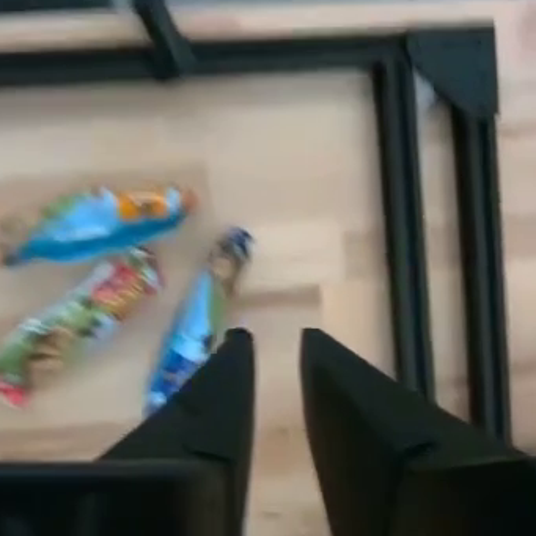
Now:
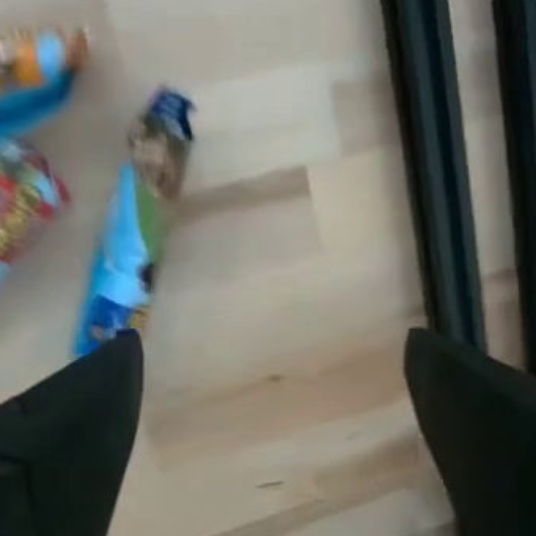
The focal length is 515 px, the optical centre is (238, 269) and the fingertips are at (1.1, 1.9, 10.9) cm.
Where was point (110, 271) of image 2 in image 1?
[182, 336]
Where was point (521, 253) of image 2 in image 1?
[469, 365]
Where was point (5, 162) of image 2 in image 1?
[132, 258]
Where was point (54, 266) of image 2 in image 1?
[145, 328]
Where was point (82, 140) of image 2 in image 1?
[178, 251]
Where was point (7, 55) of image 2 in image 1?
[149, 198]
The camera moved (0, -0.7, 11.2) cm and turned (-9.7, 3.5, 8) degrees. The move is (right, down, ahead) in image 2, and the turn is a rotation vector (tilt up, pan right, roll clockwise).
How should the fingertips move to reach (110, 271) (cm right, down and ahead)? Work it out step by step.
In image 1: (182, 336)
Lens distortion: small
With the camera's turn undone = (182, 336) rotated by (9.7, -3.5, -8) degrees = (154, 258)
Shift in x = 154 - 110 = 44 px
Pixels from centre = 154 - 238 = -84 px
Depth = (focal length × move right - pixels from centre × move ahead) / shift = (515 × 0 - (-84) × 11.2) / 44 = (0 - (-940.8)) / 44 = 940.8 / 44 = 21.4 cm
Right of the camera = (x - centre x) × depth / focal length = (110 - 238) × 21.4 / 515 = -5.3 cm
Down from the camera = (y - centre y) × depth / focal length = (271 - 269) × 21.4 / 515 = 0.1 cm
Offset = (right, down, depth) - fingertips = (-5.3, 0.1, 21.4) - (1.1, 1.9, 10.9) = (-6.4, -1.8, 10.5) cm
Would closing now pinch that exact spot? no
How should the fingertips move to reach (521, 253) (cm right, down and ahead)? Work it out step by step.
In image 1: (469, 365)
Lens distortion: small
With the camera's turn undone = (469, 365) rotated by (9.7, -3.5, -8) degrees = (434, 246)
Shift in x = 434 - 521 = -87 px
Pixels from centre = 434 - 238 = 196 px
Depth = (focal length × move right - pixels from centre × move ahead) / shift = (515 × 0 - 196 × 11.2) / (-87) = (0 - 2195.2) / (-87) = -2195.2 / (-87) = 25.2 cm
Right of the camera = (x - centre x) × depth / focal length = (521 - 238) × 25.2 / 515 = 13.8 cm
Down from the camera = (y - centre y) × depth / focal length = (253 - 269) × 25.2 / 515 = -0.8 cm
Offset = (right, down, depth) - fingertips = (13.8, -0.8, 25.2) - (1.1, 1.9, 10.9) = (12.7, -2.7, 14.3) cm
Would closing now pinch that exact spot? no
